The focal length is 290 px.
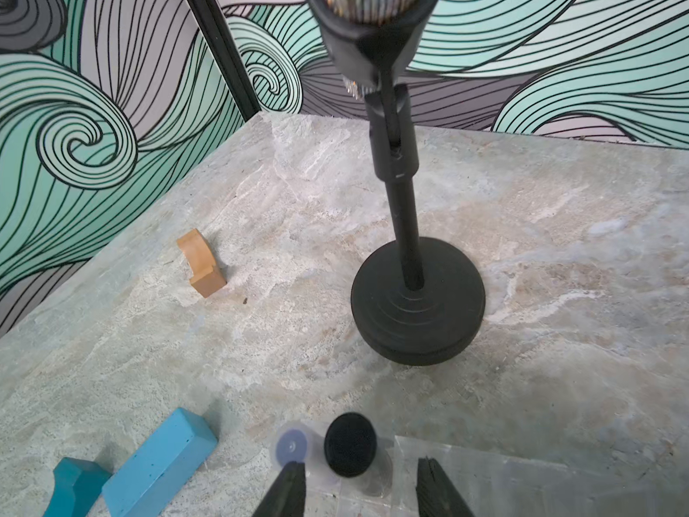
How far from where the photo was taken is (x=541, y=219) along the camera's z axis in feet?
0.776

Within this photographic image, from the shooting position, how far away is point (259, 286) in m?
0.269

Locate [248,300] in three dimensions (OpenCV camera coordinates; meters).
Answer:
(-0.084, 0.035, 0.265)

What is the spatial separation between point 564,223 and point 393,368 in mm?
176

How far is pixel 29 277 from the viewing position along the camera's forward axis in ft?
1.206

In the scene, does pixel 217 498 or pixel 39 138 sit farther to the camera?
pixel 39 138

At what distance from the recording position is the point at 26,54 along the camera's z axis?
12.45 inches

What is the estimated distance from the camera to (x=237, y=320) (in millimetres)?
258

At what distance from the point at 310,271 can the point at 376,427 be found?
128mm

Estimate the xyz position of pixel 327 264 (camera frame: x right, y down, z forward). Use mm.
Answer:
(-14, 4, 264)

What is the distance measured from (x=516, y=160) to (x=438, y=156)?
0.073 metres

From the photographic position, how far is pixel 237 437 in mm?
211

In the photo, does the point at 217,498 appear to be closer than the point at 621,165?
Yes

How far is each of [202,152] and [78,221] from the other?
7.30 inches

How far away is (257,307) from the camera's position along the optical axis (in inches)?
10.21

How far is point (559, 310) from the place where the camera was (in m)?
0.200

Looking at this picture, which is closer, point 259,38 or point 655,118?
point 655,118

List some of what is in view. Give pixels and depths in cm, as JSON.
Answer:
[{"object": "pale lavender lipstick", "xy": [292, 446], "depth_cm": 20.0}, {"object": "black lipstick", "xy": [350, 445], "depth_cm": 18.3}, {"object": "black stand", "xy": [417, 304], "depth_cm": 21.5}]
